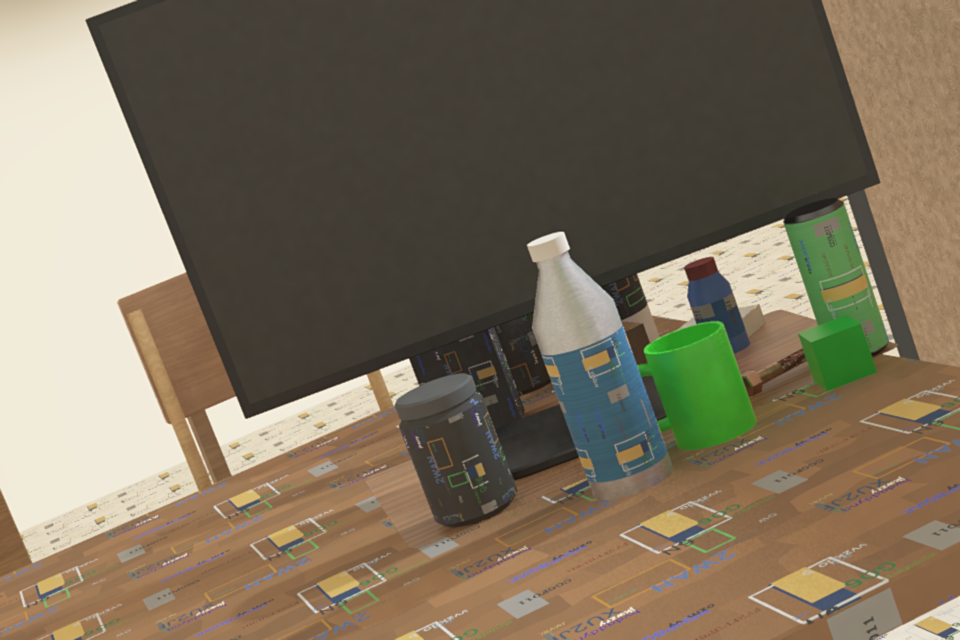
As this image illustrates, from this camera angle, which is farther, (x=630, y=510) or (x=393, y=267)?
(x=393, y=267)

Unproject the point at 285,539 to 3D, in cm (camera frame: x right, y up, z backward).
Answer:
(-17.6, -19.9, -161.6)

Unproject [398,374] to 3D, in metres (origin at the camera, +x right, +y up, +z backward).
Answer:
(-0.282, -0.189, -6.165)

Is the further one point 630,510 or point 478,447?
point 478,447

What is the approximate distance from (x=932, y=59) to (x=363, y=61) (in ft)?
2.314

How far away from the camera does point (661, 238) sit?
158.3cm

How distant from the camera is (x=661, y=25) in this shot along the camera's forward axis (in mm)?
1552

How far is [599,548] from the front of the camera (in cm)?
128.5

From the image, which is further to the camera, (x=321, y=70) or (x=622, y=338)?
(x=321, y=70)

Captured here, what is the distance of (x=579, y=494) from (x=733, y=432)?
0.133m

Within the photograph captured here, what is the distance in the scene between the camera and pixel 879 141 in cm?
209.5

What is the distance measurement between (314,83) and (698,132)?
0.339m

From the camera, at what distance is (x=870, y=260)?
3.829 meters

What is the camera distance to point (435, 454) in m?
1.439

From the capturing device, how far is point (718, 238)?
1587 mm

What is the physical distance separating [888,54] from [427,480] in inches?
33.78

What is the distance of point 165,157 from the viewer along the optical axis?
154.4 centimetres
